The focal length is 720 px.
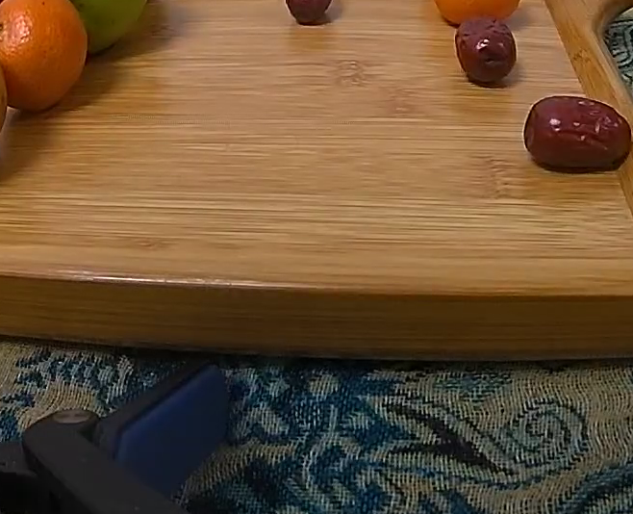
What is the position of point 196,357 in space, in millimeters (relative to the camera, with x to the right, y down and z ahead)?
(-28, 23, 166)

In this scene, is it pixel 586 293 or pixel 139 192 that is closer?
pixel 586 293

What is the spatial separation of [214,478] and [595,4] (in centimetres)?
23.0

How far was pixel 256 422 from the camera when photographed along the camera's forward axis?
0.152 meters

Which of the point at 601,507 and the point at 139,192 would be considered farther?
the point at 139,192

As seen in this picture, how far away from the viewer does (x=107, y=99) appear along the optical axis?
9.54 inches

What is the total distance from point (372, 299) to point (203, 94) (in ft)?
0.415

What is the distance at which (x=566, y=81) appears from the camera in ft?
0.784

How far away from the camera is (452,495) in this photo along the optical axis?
13.6 centimetres

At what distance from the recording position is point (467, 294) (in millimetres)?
139

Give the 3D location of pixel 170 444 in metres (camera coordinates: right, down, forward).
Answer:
(-0.024, 0.029, 0.109)

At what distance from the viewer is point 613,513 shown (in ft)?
0.421

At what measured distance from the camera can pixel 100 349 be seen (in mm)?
168

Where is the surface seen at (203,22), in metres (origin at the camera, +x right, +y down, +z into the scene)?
(-0.050, -0.097, 0.290)

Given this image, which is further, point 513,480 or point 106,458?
point 513,480

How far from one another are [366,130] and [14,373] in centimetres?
12.4

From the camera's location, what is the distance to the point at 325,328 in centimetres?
15.1

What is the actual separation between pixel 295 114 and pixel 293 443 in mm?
116

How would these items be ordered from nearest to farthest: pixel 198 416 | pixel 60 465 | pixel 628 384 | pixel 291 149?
1. pixel 60 465
2. pixel 198 416
3. pixel 628 384
4. pixel 291 149

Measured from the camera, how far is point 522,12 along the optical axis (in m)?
0.288

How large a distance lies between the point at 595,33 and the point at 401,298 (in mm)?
172

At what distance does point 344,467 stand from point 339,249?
56mm

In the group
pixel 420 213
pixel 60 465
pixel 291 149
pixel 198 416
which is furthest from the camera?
pixel 291 149
